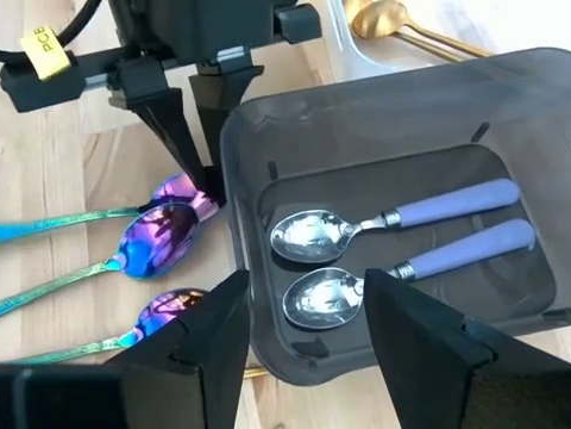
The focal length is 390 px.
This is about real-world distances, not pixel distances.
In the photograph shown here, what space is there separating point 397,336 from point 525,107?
20.9cm

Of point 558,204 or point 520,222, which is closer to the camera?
point 558,204

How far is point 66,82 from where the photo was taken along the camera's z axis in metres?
0.17

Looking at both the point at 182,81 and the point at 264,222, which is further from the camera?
the point at 182,81

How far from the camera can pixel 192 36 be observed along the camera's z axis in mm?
169

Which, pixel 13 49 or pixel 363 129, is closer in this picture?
pixel 363 129

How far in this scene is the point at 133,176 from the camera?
10.85 inches

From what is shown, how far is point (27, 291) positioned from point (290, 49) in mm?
262

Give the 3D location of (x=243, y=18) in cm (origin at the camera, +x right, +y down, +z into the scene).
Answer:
(-1.9, -8.8, 17.2)

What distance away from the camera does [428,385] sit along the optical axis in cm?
7.4

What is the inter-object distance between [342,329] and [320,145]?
113mm

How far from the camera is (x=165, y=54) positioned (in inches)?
7.88

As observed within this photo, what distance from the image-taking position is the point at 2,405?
34mm

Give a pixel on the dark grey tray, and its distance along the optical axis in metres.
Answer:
(518,97), 0.229 metres

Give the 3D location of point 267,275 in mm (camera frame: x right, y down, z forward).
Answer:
(-12, 38, 237)

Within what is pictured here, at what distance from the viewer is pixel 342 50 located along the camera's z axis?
12.39 inches

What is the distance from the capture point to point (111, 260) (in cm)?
24.9

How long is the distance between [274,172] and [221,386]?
0.19 m
